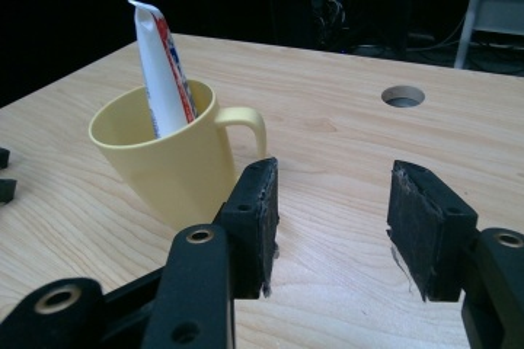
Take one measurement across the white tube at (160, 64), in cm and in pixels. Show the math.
Real size ≈ 2.5 cm
Opposite edges: (142, 69), (179, 61)
Size in pixels = √((179 - 142)² + (69 - 61)²) = 38 px
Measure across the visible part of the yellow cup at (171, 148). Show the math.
Real size ≈ 8.4 cm
Opposite edges: (132, 189), (217, 103)
Size in pixels = √((217 - 132)² + (189 - 103)²) = 121 px
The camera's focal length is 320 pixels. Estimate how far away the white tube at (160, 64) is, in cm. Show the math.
Distance = focal length × real size / size in pixels = 320 × 2.5 / 38 = 21.1 cm
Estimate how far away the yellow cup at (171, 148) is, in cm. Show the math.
Distance = focal length × real size / size in pixels = 320 × 8.4 / 121 = 22.2 cm
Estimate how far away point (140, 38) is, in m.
0.192
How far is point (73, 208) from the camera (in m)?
0.304
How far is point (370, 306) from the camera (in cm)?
20.5
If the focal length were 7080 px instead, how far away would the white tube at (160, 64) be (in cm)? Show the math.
Distance = focal length × real size / size in pixels = 7080 × 2.5 / 38 = 465.8 cm
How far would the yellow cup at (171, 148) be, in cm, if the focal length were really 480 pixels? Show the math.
Distance = focal length × real size / size in pixels = 480 × 8.4 / 121 = 33.3 cm
